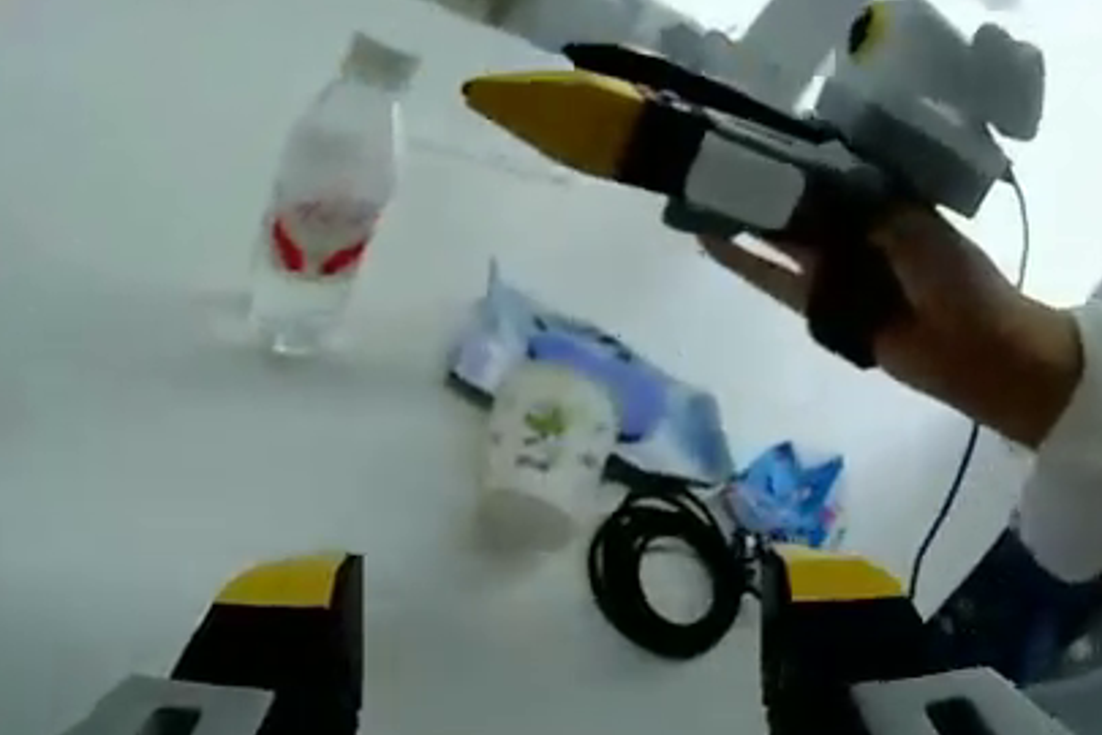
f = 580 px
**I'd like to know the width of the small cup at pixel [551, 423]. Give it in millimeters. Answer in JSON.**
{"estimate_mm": 59}

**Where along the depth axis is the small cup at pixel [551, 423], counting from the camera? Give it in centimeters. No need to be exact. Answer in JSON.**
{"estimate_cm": 28}

